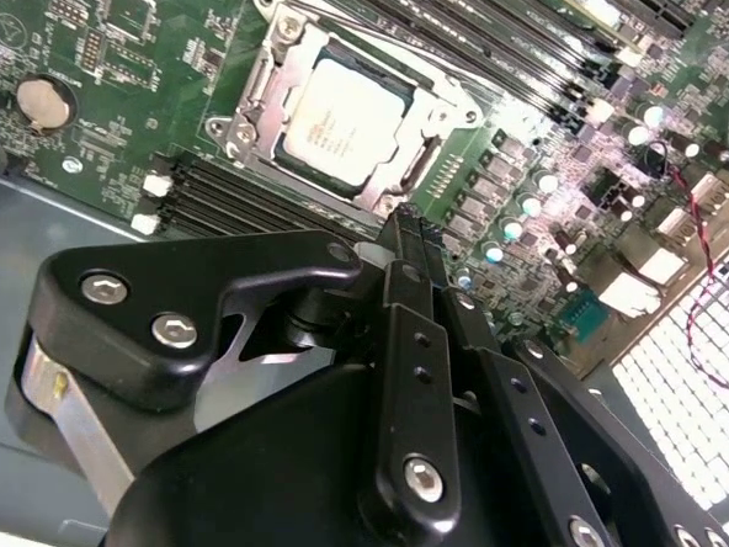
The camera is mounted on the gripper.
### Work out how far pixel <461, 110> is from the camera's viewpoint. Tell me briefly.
Relative to the camera, pixel <461, 110> sits at a depth of 20.5 centimetres.

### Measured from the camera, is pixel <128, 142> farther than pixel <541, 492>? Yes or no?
Yes

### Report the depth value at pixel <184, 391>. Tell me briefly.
The distance between the lens and pixel <184, 391> is 7.1 centimetres.

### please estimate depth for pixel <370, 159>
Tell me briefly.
In camera coordinates, pixel <370, 159> has a depth of 21.0 centimetres.

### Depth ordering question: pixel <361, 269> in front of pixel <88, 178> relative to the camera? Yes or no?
Yes

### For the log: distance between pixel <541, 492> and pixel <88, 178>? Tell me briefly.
Measured in 3D, the distance from pixel <541, 492> to pixel <88, 178> is 22.9 centimetres.

